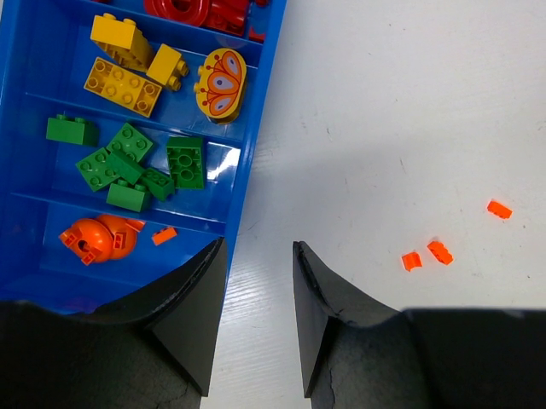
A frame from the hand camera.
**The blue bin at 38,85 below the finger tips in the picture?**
No.

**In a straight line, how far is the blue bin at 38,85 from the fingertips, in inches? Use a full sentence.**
Measured at the fingertips, my distance to the blue bin at 38,85 is 10.1 in.

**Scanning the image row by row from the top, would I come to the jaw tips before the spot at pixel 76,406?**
Yes.

